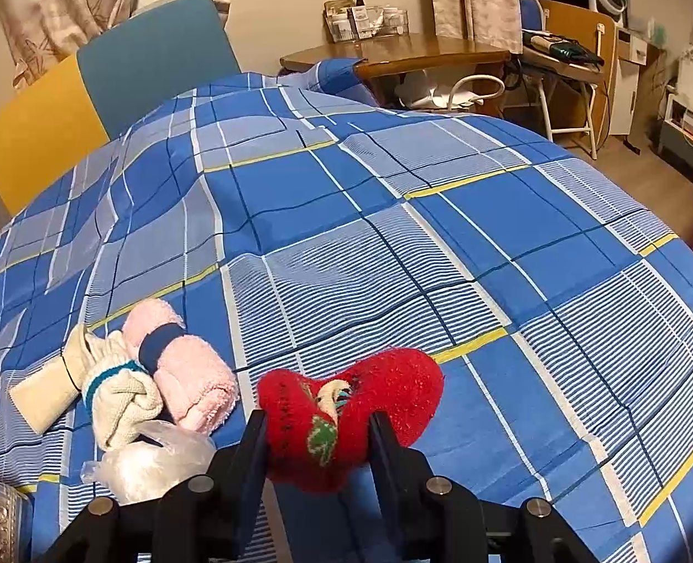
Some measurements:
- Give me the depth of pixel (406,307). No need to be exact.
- 0.23 metres
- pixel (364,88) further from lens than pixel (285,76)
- No
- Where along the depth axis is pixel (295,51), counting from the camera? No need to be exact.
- 1.02 metres
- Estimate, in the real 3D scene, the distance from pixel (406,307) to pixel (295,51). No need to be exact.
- 1.19 metres
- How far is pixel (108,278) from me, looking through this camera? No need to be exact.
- 0.32 metres
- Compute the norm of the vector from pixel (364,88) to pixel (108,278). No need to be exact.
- 0.62 metres
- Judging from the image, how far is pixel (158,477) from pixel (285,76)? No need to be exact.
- 0.93 metres
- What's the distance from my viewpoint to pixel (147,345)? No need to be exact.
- 0.20 metres
